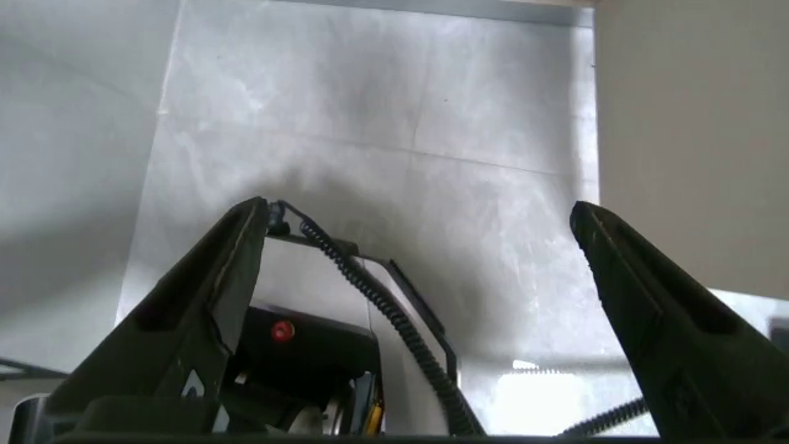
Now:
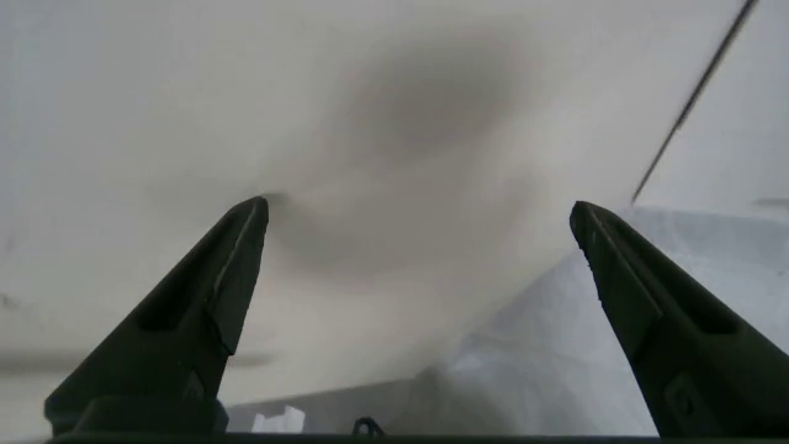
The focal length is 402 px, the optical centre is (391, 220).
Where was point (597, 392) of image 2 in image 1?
[550, 193]
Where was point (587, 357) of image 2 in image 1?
[543, 165]
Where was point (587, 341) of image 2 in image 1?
[544, 152]
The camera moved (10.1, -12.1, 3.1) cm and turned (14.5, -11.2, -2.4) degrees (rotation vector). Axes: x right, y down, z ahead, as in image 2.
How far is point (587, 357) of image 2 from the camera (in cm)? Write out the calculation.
Same point in image 1: (543, 165)
Lens distortion: small
With the camera's turn undone = (543, 165) rotated by (-14.5, 11.2, 2.4) degrees = (642, 276)
Disparity in y = 276 - 357 = -81 px
Pixels from centre = 276 - 220 = 56 px
Depth = (focal length * move down - pixels from centre * move ahead) / disparity = (402 * (-12.1) - 56 * 3.1) / (-81) = (-4864.2 - 173.6) / (-81) = -5037.8 / (-81) = 62.2 cm
